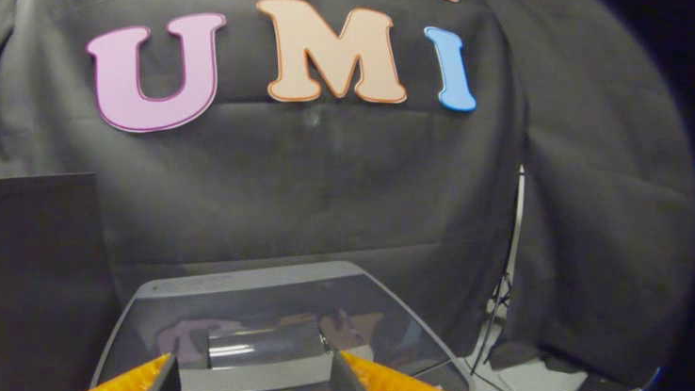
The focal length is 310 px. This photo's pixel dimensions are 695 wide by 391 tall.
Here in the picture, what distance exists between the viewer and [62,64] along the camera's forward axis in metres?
0.286

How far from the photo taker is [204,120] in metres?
0.377

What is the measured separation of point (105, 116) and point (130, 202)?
152 millimetres

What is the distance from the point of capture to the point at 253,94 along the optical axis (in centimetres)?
40.1

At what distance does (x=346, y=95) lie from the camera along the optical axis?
1.477 feet

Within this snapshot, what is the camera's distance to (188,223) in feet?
1.233

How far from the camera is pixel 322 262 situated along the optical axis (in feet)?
1.500

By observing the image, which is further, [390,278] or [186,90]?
[390,278]

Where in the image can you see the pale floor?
[528,382]

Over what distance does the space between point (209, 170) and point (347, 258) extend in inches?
10.05

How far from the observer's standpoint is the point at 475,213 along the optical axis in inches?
22.78

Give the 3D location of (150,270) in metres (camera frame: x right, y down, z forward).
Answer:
(-0.271, 0.117, 0.353)

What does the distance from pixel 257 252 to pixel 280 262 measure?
0.127ft

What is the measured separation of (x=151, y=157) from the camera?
35.2 centimetres

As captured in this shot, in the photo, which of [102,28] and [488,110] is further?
[488,110]

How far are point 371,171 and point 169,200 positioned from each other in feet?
0.986

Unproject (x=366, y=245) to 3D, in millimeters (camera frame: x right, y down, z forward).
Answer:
(32, 88, 484)

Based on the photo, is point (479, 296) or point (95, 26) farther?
point (479, 296)
